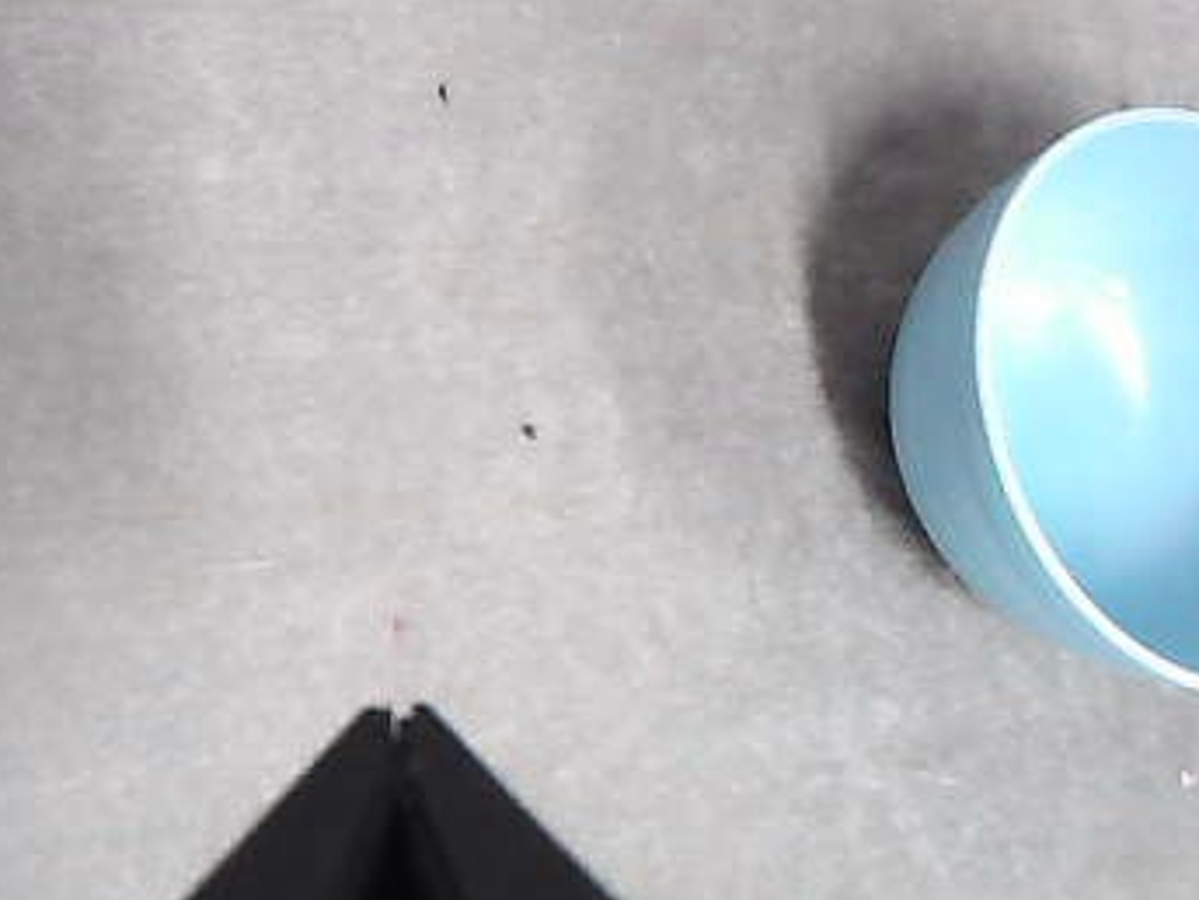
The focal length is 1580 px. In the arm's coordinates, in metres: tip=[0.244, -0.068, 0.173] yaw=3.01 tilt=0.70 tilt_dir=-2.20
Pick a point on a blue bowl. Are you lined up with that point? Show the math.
Blue bowl: at (1155, 416)
Going straight down, the gripper lands at: (53, 828)
Error right in the image ~ 0.246 m
Error up in the image ~ 0.092 m
Image right, in the arm's axes = (cos(yaw), sin(yaw)) = (cos(3.01), sin(3.01)) = (-0.991, 0.131)
Image up, in the arm's axes = (-sin(yaw), cos(yaw)) = (-0.131, -0.991)
Move = error right * image right + error up * image up = 0.246 * (-0.991, 0.131) + 0.092 * (-0.131, -0.991) = (-0.256, -0.059) m
Goal = tip + move = (0.244, -0.068) + (-0.256, -0.059) = (-0.012, -0.127) m
Length of the move = sqrt((-0.256)**2 + (-0.059)**2) = 0.263 m
Lined up (within 0.02 m)? 0.263 >= 0.02, so no
